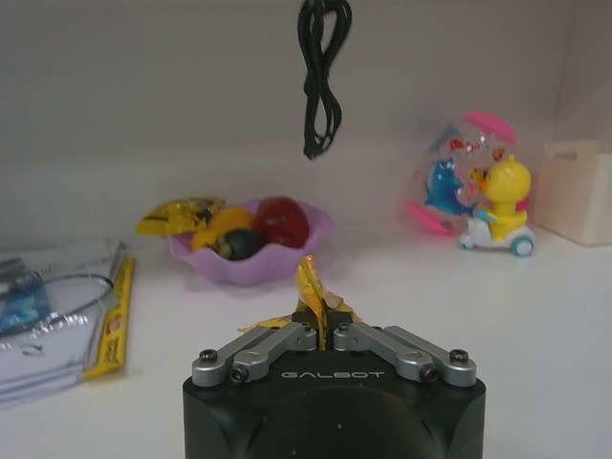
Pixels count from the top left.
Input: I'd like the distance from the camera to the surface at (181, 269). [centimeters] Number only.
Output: 48.6
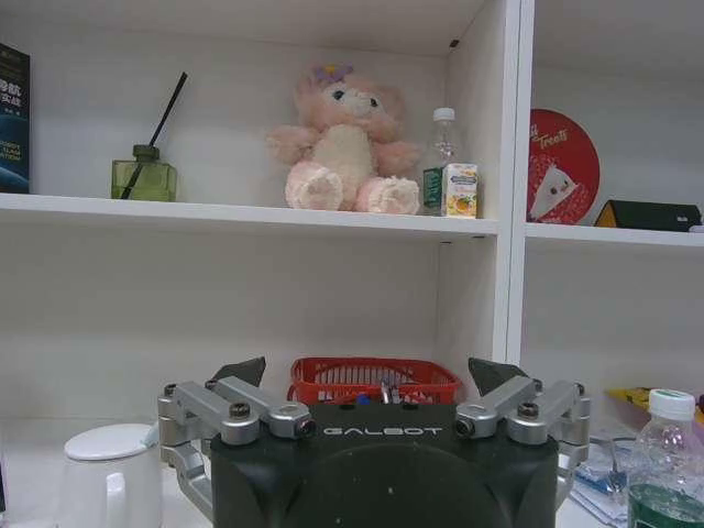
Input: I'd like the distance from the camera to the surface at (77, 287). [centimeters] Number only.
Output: 70.8
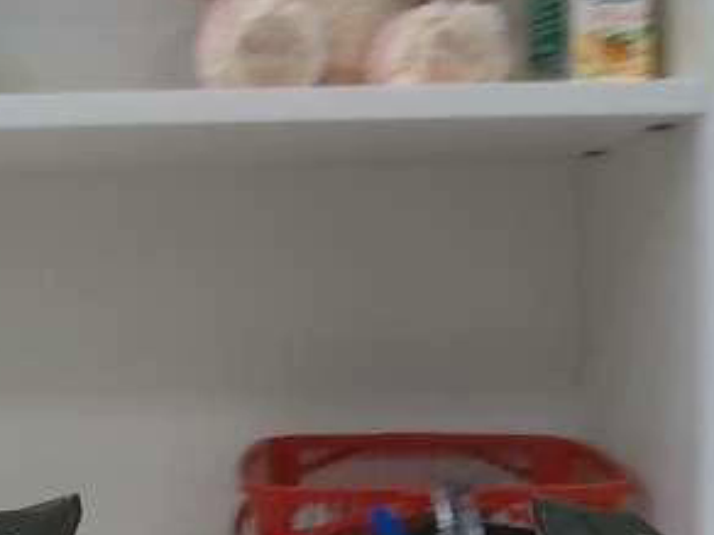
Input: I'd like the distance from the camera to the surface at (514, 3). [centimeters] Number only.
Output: 64.7
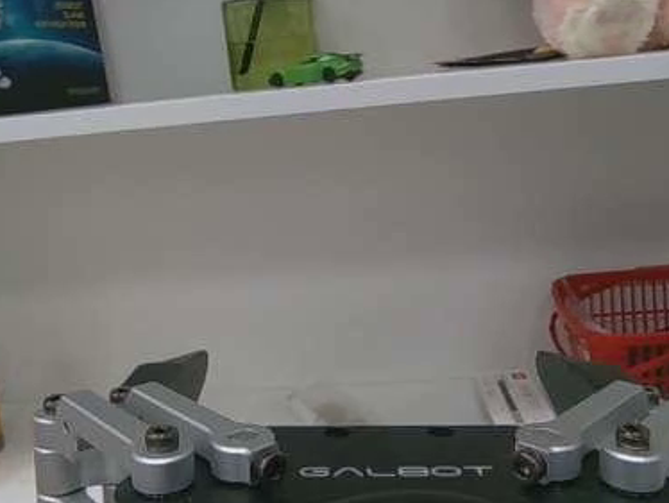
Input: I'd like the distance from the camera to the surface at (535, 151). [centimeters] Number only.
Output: 71.5
